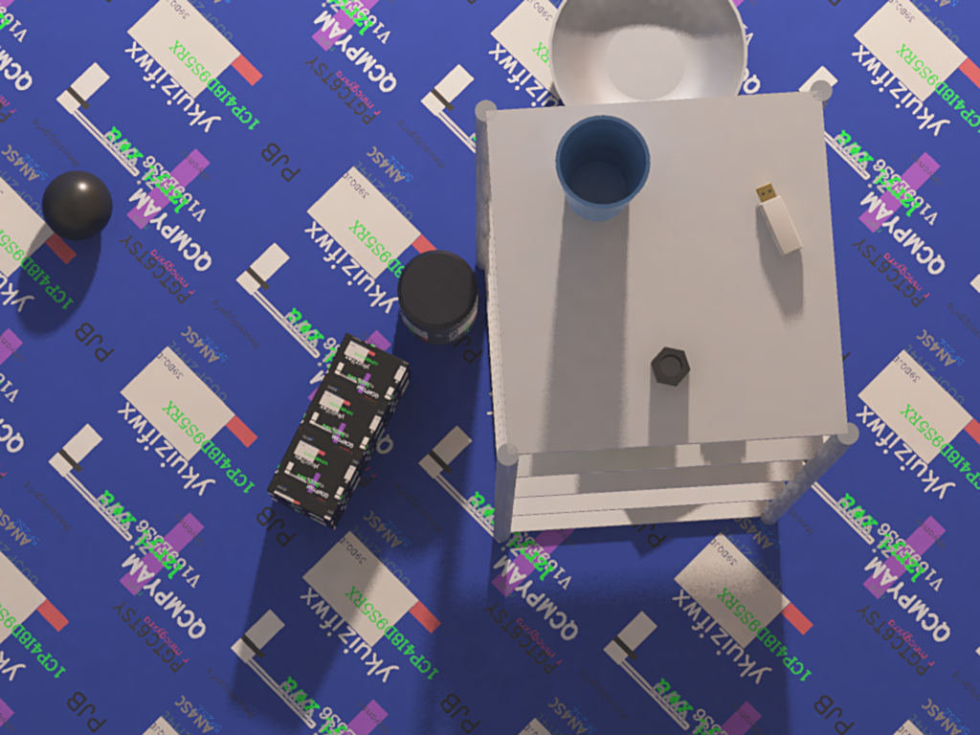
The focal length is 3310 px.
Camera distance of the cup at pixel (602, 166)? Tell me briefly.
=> The depth is 2.48 m.
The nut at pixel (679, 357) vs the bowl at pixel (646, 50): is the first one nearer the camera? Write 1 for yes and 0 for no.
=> 1
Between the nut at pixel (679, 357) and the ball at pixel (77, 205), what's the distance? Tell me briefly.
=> Approximately 0.84 m.
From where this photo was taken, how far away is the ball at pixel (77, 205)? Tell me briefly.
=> 3.09 m or so.
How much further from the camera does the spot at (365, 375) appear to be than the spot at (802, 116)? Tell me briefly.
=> Around 0.56 m, I think.
